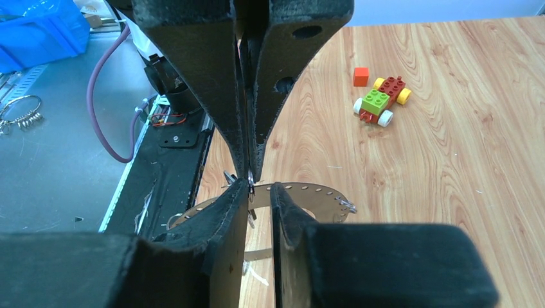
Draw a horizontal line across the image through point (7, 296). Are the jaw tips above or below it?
The jaw tips appear above point (7, 296) in the image.

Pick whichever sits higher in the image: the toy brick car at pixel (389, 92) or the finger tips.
The toy brick car at pixel (389, 92) is higher in the image.

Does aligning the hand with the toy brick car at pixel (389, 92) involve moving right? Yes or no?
Yes

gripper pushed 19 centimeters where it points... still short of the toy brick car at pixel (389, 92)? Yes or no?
Yes

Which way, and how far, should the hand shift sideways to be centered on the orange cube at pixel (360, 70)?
Looks like 17.4 centimeters to the right.

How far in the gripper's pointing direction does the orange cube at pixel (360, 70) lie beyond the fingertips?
That'd be 36.6 centimeters.

